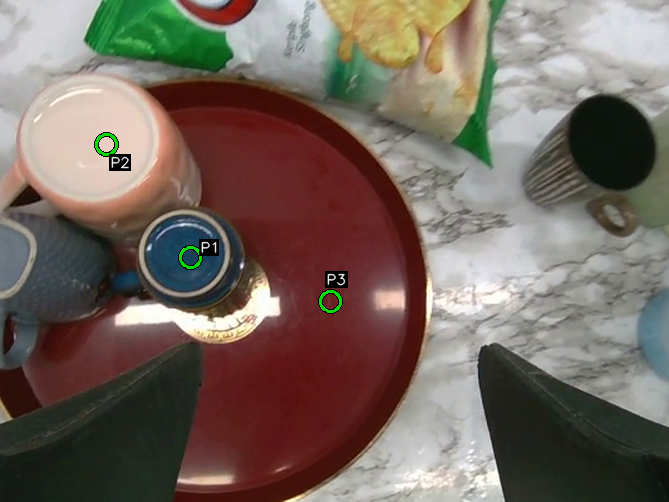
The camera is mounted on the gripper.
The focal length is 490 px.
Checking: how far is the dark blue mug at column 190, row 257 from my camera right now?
277 mm.
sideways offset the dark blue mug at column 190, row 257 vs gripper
Left by 89 mm.
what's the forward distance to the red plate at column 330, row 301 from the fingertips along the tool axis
151 mm.
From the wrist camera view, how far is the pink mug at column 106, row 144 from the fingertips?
203 mm.
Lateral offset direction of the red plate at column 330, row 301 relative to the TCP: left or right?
Left.
